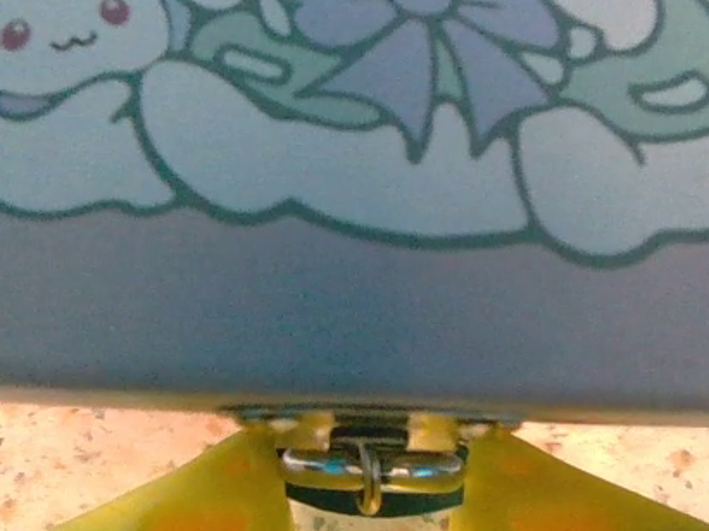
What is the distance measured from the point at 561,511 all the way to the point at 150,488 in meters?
0.045

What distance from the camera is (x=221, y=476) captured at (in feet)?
0.263

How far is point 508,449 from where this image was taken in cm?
8.6

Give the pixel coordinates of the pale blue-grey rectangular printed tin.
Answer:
(366, 302)

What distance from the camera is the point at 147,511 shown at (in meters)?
0.073

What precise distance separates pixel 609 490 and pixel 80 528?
5.6 centimetres

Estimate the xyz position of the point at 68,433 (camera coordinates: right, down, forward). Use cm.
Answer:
(-4.6, 2.7, 11.0)

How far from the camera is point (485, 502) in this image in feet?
0.239

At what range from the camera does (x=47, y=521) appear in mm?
107

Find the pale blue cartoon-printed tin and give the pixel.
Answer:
[366, 149]

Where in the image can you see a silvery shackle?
[370,466]

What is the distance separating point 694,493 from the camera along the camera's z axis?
11.2cm

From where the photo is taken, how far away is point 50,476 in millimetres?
108

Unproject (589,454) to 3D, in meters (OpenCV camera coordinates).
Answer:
(0.039, 0.032, 0.114)

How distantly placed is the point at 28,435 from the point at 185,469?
0.043 meters

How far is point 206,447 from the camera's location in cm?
11.1

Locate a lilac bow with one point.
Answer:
(409,35)
